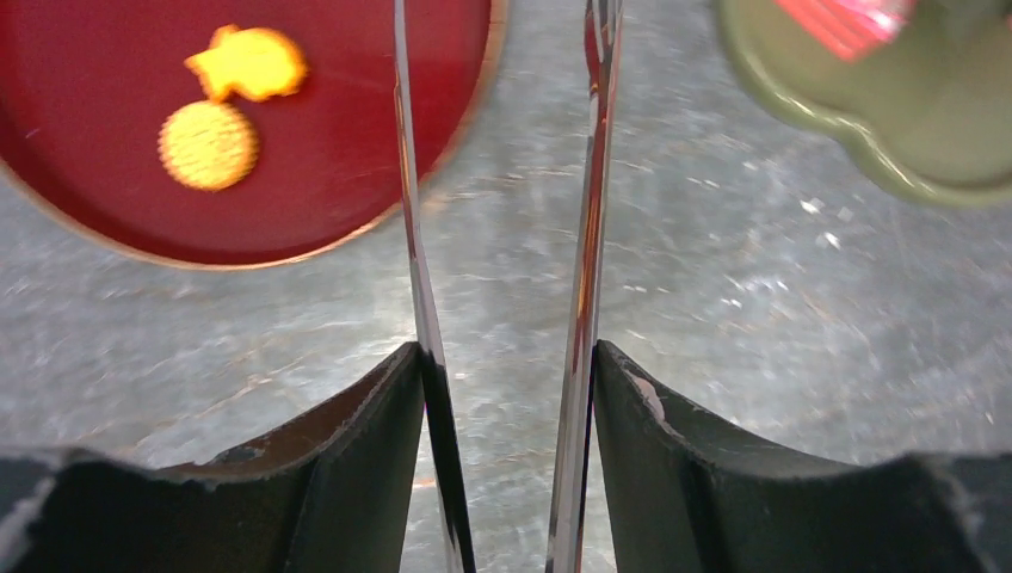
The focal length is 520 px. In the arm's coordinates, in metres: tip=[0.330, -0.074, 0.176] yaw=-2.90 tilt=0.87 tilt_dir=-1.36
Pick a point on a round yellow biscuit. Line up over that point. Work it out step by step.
Round yellow biscuit: at (209, 136)
Where the gripper would land: (499, 314)
Gap right in the image ≈ -0.161 m
Gap up in the image ≈ 0.103 m
Image right, in the arm's axes = (cos(yaw), sin(yaw)) = (cos(-2.90), sin(-2.90)) = (-0.971, -0.239)
Image up, in the arm's axes = (-sin(yaw), cos(yaw)) = (0.239, -0.971)
Move = gap right × image right + gap up × image up = -0.161 × (-0.971, -0.239) + 0.103 × (0.239, -0.971) = (0.181, -0.062) m
New position = tip + move = (0.330, -0.074) + (0.181, -0.062) = (0.511, -0.136) m
Length of the move = √(0.181² + (-0.062)²) = 0.191 m
Lined up before the move (within 0.02 m)? 0.191 ≥ 0.02, so no
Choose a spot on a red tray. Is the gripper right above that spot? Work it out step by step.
Red tray: at (96, 78)
Where the gripper would land: (499, 314)
Gap right in the image ≈ -0.230 m
Gap up in the image ≈ 0.139 m
Image right, in the arm's axes = (cos(yaw), sin(yaw)) = (cos(-2.90), sin(-2.90)) = (-0.971, -0.239)
Image up, in the arm's axes = (-sin(yaw), cos(yaw)) = (0.239, -0.971)
Move = gap right × image right + gap up × image up = -0.230 × (-0.971, -0.239) + 0.139 × (0.239, -0.971) = (0.257, -0.080) m
New position = tip + move = (0.330, -0.074) + (0.257, -0.080) = (0.587, -0.154) m
Length of the move = √(0.257² + (-0.080)²) = 0.269 m
Lined up (within 0.02 m)? 0.269 ≥ 0.02, so no
